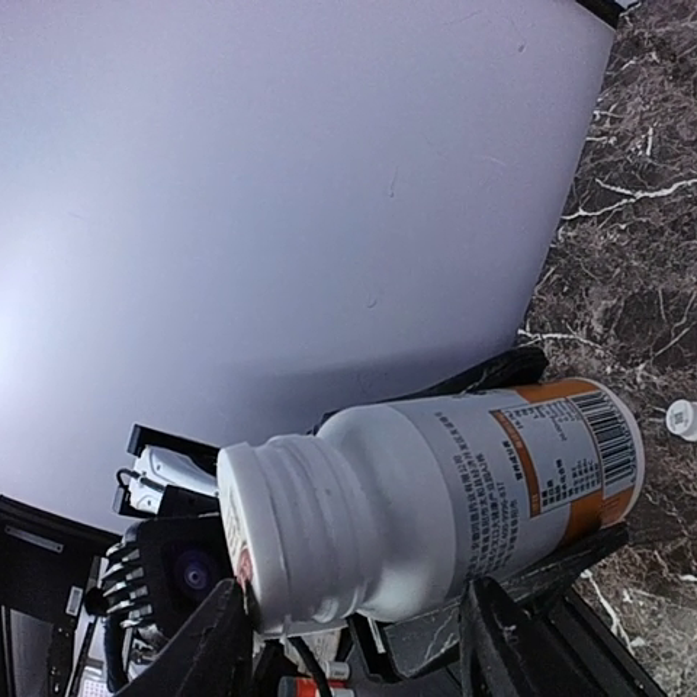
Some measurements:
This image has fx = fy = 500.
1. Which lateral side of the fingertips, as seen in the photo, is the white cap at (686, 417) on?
Right
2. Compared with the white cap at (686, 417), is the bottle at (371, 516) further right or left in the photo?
Left
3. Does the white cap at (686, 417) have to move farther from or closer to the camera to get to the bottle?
Closer
